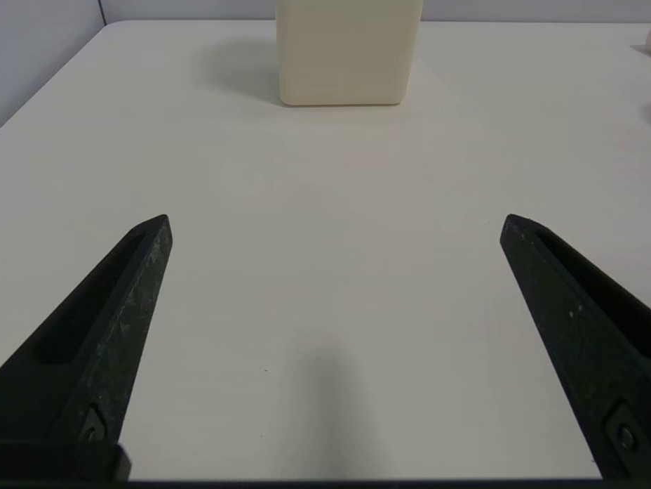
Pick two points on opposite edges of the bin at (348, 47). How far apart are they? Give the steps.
True size ≈ 10.8 cm
Opposite edges: (278, 44), (414, 44)
Size in pixels = 414 − 278 = 136 px
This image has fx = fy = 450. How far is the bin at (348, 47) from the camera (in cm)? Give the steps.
Depth = focal length × true size ÷ size in pixels = 450 × 10.8 ÷ 136 = 35.7 cm
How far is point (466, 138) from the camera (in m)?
0.357
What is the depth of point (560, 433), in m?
0.184
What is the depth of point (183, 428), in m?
0.186
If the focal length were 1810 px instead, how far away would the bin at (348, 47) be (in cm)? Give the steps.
Depth = focal length × true size ÷ size in pixels = 1810 × 10.8 ÷ 136 = 143.7 cm
